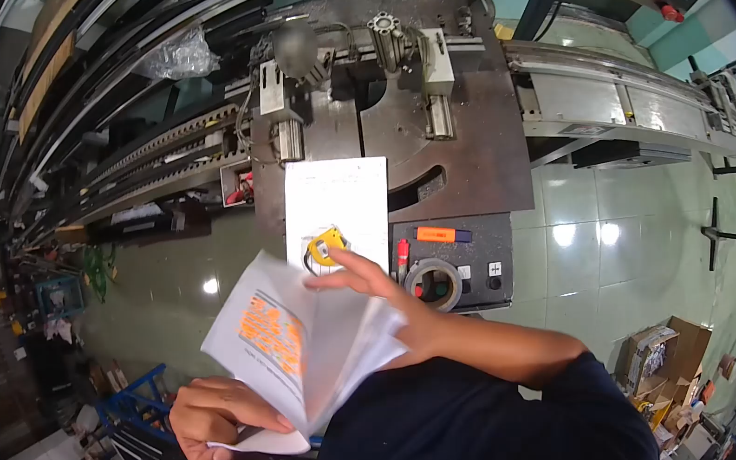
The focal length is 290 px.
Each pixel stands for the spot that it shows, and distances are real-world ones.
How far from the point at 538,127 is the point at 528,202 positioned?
0.19m

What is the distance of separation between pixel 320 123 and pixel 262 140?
0.441ft

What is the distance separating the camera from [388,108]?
0.55 metres

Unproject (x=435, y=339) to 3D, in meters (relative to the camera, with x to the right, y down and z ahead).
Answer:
(0.074, 0.118, 0.290)

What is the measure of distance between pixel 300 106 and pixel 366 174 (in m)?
0.22

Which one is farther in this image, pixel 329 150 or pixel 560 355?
pixel 329 150

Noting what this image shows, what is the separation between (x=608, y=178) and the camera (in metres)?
1.23

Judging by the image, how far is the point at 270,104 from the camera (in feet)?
1.56

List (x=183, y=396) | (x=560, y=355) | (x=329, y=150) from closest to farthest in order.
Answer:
(x=183, y=396) < (x=560, y=355) < (x=329, y=150)

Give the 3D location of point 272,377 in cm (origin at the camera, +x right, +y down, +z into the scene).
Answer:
(-5.8, 9.0, 15.0)

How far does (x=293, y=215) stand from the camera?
1.866ft

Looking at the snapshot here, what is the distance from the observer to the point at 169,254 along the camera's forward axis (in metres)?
1.77

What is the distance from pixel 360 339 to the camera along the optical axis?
19.1 centimetres

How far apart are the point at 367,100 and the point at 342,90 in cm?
13.4

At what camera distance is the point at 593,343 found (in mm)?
1311

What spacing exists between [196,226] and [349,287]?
5.806ft

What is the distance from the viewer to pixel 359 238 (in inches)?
22.11

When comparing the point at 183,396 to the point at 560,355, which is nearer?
the point at 183,396

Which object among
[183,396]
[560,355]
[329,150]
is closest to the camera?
[183,396]

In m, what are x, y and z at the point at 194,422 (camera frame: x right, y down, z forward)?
(-0.129, 0.142, 0.147)

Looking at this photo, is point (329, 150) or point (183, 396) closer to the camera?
point (183, 396)

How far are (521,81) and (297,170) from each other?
594mm

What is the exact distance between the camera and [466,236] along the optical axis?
1.823 feet
